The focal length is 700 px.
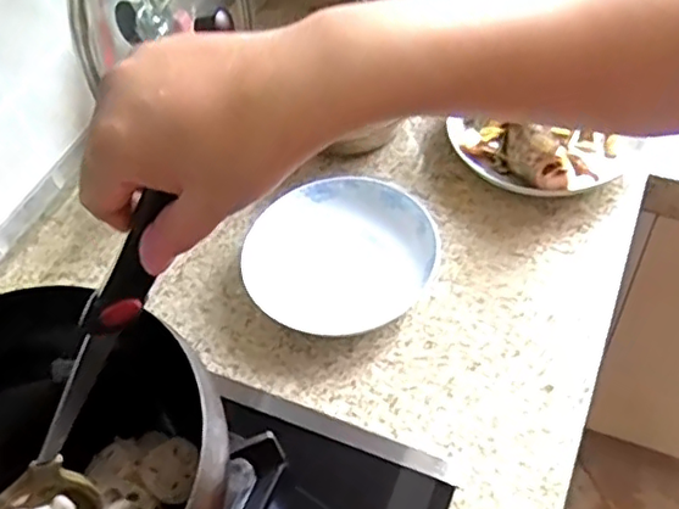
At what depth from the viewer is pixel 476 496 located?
59.0 cm

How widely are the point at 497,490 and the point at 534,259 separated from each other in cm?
24.5

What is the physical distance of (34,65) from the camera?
70.7 cm

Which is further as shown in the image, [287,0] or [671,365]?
[671,365]

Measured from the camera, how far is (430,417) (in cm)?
63.9

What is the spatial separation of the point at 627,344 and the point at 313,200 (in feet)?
2.31

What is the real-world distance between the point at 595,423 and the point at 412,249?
0.78 meters

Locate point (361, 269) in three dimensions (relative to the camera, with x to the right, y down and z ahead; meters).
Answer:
(0.023, 0.016, 0.730)

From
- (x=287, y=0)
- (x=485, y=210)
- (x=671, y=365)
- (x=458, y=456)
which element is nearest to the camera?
(x=458, y=456)

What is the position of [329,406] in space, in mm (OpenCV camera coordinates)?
(-9, 141, 655)

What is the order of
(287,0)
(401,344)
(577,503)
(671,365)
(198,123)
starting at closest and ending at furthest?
(198,123) < (401,344) < (287,0) < (671,365) < (577,503)

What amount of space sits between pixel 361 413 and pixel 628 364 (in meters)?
0.76

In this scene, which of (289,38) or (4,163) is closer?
(289,38)

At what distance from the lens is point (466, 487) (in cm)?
59.5

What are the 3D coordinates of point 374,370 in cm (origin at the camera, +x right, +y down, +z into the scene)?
(3.4, 11.1, 67.2)

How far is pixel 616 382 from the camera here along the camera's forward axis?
4.132 feet

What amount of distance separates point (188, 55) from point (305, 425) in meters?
0.44

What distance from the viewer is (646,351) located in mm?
1199

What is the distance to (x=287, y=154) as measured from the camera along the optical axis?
0.895ft

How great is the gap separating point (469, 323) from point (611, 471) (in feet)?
2.94

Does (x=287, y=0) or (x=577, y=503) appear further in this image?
(x=577, y=503)

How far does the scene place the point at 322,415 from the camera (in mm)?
645

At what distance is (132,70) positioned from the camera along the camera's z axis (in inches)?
10.71
